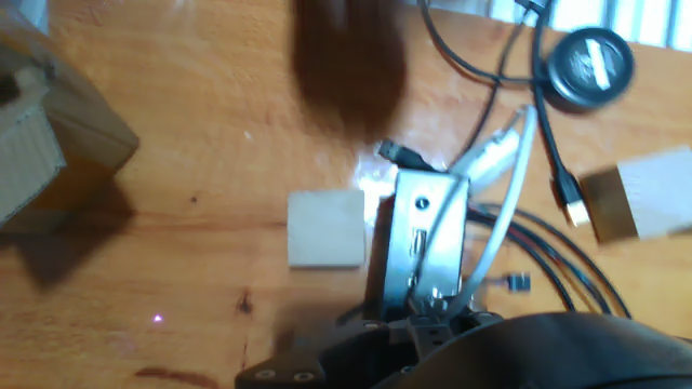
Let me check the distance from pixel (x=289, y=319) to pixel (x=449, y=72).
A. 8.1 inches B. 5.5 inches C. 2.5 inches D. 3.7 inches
A.
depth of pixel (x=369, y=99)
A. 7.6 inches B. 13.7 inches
B.
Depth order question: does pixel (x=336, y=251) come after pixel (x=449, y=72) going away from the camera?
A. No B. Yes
A.
